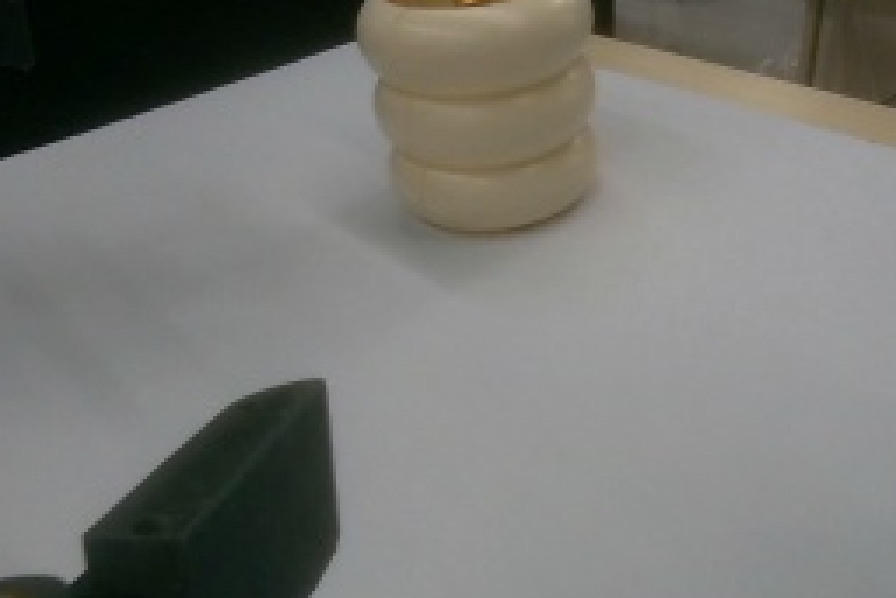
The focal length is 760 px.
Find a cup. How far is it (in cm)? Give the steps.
Location: (488, 96)
Edge pixels: (376, 90), (593, 90)
Apparent span = 593 - 376 = 217 px
Real span ≈ 9.6 cm
Depth = focal length × real span / apparent span = 760 × 9.6 / 217 = 33.6 cm
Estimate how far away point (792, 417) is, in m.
0.258
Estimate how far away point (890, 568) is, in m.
0.212
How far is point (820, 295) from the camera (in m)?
0.308
